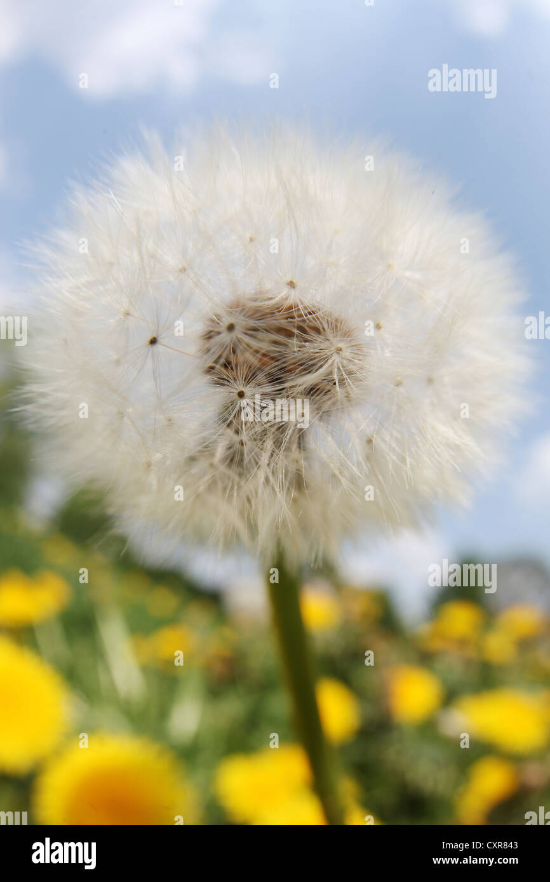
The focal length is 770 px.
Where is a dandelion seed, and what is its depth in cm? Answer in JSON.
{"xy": [274, 343], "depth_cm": 6.7}
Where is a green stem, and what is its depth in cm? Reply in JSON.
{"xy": [305, 688], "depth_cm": 7.5}
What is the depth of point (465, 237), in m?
0.079
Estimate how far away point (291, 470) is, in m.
0.068
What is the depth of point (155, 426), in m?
0.069
